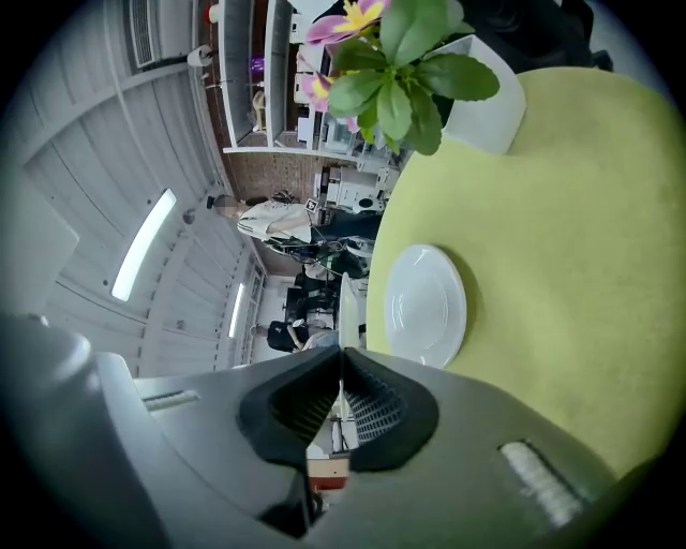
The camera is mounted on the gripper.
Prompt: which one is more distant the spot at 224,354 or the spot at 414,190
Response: the spot at 224,354

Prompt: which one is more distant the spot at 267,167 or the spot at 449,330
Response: the spot at 267,167

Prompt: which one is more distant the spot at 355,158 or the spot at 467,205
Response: the spot at 355,158

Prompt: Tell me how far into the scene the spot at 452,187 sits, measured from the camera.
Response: about 13.9 centimeters

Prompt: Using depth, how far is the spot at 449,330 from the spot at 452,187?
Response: about 14.1 centimeters

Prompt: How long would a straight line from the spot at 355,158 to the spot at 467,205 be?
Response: about 172.4 centimeters

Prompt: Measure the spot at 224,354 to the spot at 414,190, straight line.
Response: about 411.1 centimeters

